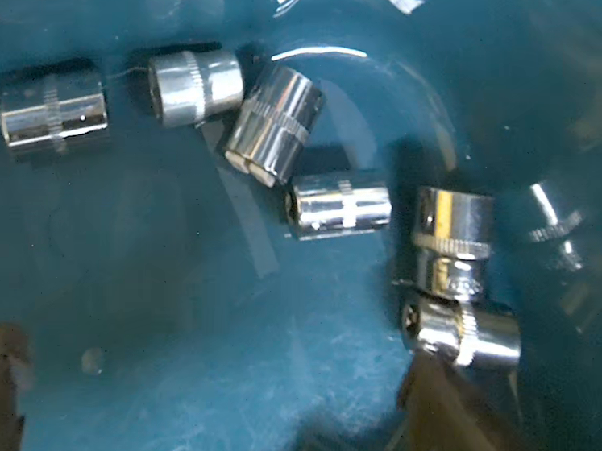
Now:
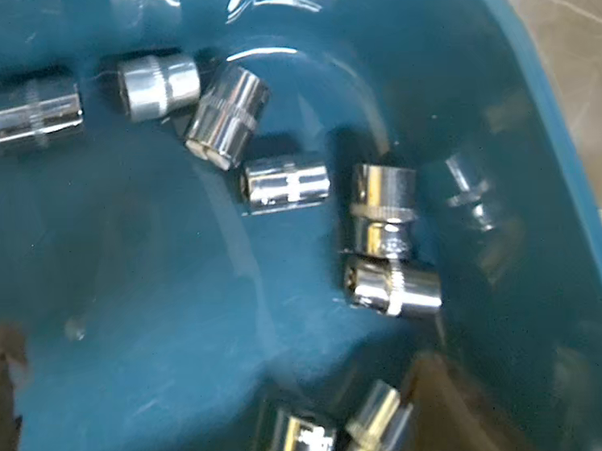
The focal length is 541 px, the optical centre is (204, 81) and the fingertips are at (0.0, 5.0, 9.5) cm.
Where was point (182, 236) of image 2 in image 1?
[217, 261]
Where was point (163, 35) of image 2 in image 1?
[201, 28]
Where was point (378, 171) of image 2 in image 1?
[449, 198]
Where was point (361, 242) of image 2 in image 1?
[425, 279]
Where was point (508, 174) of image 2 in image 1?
out of view
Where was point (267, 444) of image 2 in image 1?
out of view
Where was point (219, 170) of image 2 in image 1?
[263, 187]
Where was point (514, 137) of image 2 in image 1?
out of view
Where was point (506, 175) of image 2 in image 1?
out of view
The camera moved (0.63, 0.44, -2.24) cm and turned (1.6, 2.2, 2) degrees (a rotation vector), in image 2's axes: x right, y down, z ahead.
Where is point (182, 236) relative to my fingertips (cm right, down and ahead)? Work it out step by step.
Same point in image 1: (217, 261)
Lens distortion: small
Without the rotation = (217, 261) rotated by (-1.6, -2.2, -2) degrees = (203, 278)
Disparity in y = 278 - 236 = 42 px
Pixels from centre = 278 - 81 = 197 px
Depth = (focal length * move down - pixels from centre * move ahead) / disparity = (541 * 0.44 - 197 * (-2.24)) / 42 = (238.04 - (-441.28)) / 42 = 679.32 / 42 = 16.2 cm
Right of the camera ~ -0.7 cm
Down from the camera ~ 4.4 cm
Offset = (right, down, depth) - fingertips = (-0.7, 4.4, 16.2) - (0.0, 5.0, 9.5) = (-0.7, -0.6, 6.7) cm
Would the fingertips close on that exact spot? no
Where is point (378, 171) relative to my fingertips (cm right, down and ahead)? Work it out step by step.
Same point in image 1: (449, 198)
Lens distortion: small
Without the rotation = (449, 198) rotated by (-1.6, -2.2, -2) degrees = (430, 204)
Disparity in x = 430 - 378 = 52 px
Pixels from centre = 430 - 204 = 226 px
Depth = (focal length * move right - pixels from centre * move ahead) / disparity = (541 * 0.63 - 226 * (-2.24)) / 52 = (340.83 - (-506.24)) / 52 = 847.07 / 52 = 16.3 cm
Right of the camera ~ 5.2 cm
Down from the camera ~ 2.5 cm
Offset = (right, down, depth) - fingertips = (5.2, 2.5, 16.3) - (0.0, 5.0, 9.5) = (5.2, -2.5, 6.8) cm
Would the fingertips close on that exact spot? no
